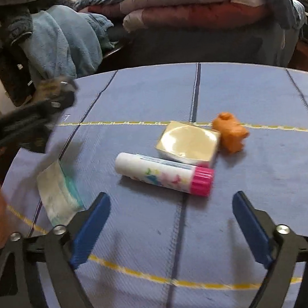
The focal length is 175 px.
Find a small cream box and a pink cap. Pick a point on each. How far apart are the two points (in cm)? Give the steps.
Small cream box: at (188, 143), depth ≈ 15.2 cm
Pink cap: at (202, 182), depth ≈ 12.7 cm
Difference in the image plane ≈ 2.9 cm
Depth difference = 15.2 − 12.7 = 2.5 cm
Total distance = √(difference in the image plane² + depth difference²) = √(2.9² + 2.5²) = 3.8 cm
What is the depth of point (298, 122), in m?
0.169
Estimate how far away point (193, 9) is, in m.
0.392
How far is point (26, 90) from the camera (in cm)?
76.9
